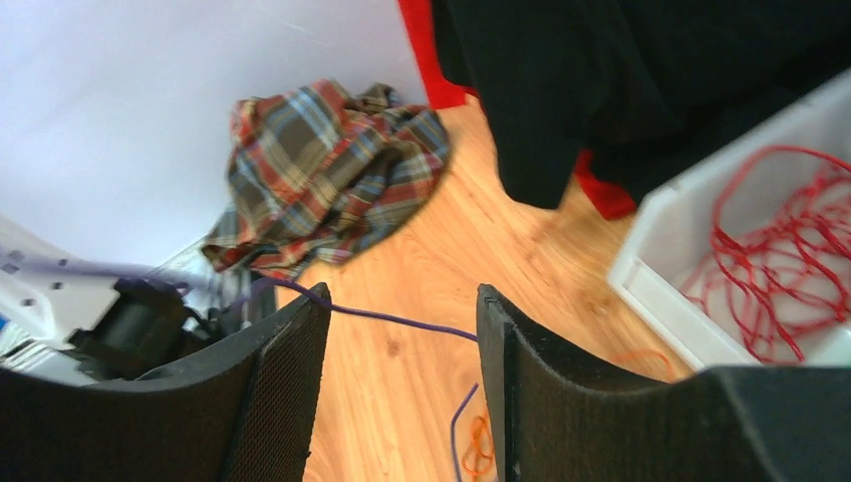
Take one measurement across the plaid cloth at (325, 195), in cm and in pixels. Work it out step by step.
Physical size ~ 19.4 cm
Edge pixels: (318, 258), (339, 85)
Apparent size = sqrt((339 - 318)**2 + (258 - 85)**2) = 174 px
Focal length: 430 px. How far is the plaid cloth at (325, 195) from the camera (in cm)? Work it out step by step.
Depth = focal length * physical size / apparent size = 430 * 19.4 / 174 = 47.9 cm
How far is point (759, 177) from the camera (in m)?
0.261
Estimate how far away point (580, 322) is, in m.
0.313
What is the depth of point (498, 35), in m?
0.208
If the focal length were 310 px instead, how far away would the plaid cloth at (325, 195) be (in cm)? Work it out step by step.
Depth = focal length * physical size / apparent size = 310 * 19.4 / 174 = 34.6 cm
